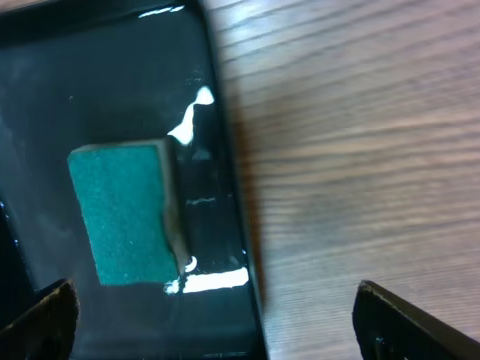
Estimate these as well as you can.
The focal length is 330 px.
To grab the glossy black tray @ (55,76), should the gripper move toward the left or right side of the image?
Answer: left
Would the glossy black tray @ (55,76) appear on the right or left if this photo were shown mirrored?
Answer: right
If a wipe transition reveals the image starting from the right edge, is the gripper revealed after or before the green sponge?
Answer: before
